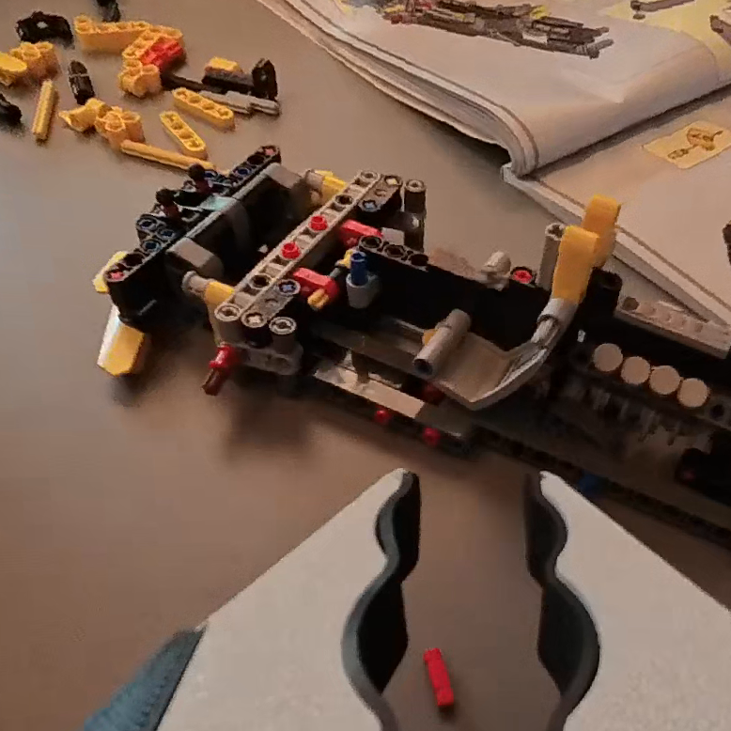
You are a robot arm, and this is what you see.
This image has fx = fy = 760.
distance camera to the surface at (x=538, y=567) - 12 centimetres
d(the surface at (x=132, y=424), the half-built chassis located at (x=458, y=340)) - 10 centimetres
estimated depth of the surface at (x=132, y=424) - 24 centimetres
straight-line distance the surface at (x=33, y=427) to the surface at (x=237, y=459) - 6 centimetres
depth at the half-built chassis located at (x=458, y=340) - 23 centimetres
